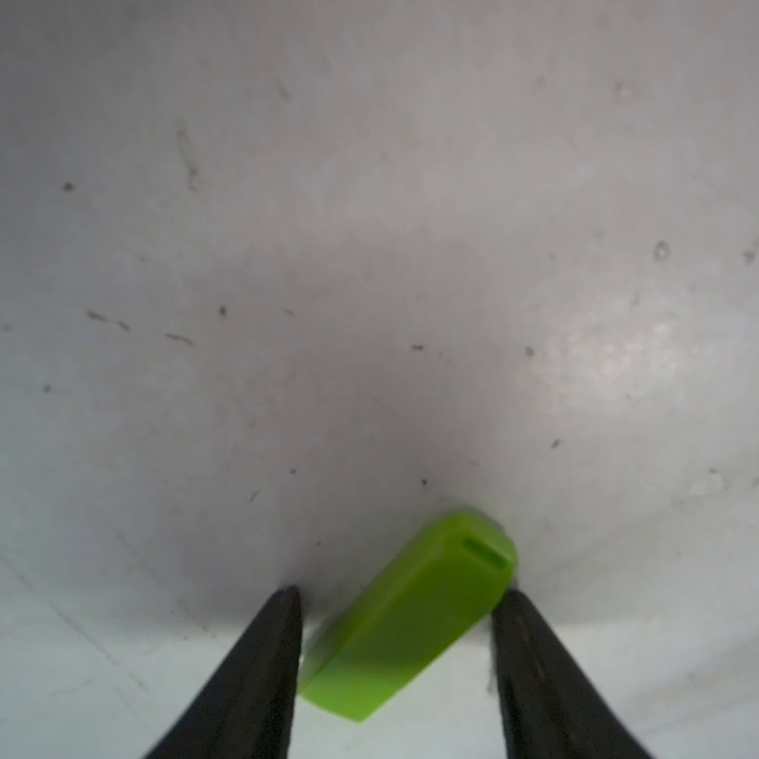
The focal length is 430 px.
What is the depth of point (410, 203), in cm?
6.1
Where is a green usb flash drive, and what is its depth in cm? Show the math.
Pixel: (444, 580)
Endpoints: (372, 582), (442, 652)
Apparent span = √((442 − 372)² + (652 − 582)²) = 99 px
Physical span ≈ 2.0 cm
Distance = focal length × physical span ÷ apparent span = 430 × 2.0 ÷ 99 = 8.7 cm
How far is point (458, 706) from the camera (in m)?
0.110
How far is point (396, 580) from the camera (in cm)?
8.4
